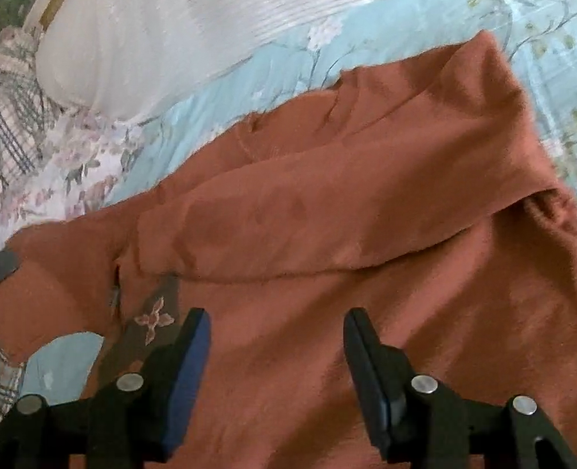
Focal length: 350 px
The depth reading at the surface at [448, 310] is 18 cm.
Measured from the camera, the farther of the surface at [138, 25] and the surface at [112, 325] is the surface at [138, 25].
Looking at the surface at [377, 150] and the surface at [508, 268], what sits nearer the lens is the surface at [508, 268].
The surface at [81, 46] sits 55 cm from the camera.
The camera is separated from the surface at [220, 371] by 26 cm.
